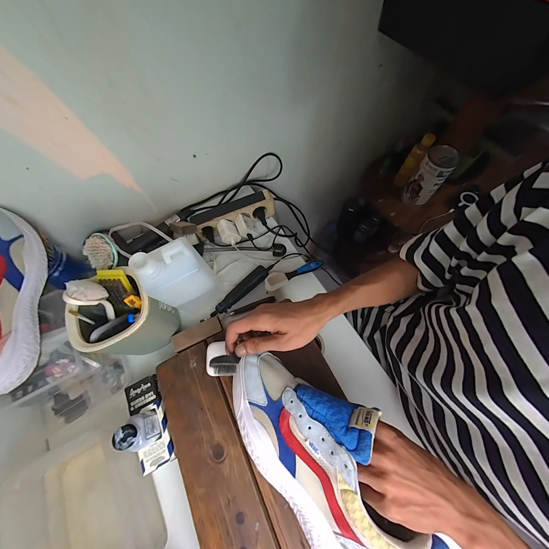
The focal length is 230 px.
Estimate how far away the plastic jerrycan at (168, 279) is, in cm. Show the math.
Opposite edges: (157, 248), (198, 312)
Physical size across the line of sight ≈ 13.4 cm
Apparent size = sqrt((198 - 157)^2 + (312 - 248)^2) = 76 px
Distance = focal length * physical size / apparent size = 230 * 13.4 / 76 = 40.6 cm
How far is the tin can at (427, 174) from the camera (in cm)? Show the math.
Opposite edges: (451, 146), (410, 204)
Physical size across the line of sight ≈ 21.6 cm
Apparent size = sqrt((451 - 410)^2 + (204 - 146)^2) = 71 px
Distance = focal length * physical size / apparent size = 230 * 21.6 / 71 = 70.0 cm
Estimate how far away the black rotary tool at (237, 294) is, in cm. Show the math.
Opposite edges: (211, 317), (270, 266)
Physical size across the line of sight ≈ 16.7 cm
Apparent size = sqrt((270 - 211)^2 + (317 - 266)^2) = 78 px
Distance = focal length * physical size / apparent size = 230 * 16.7 / 78 = 49.2 cm
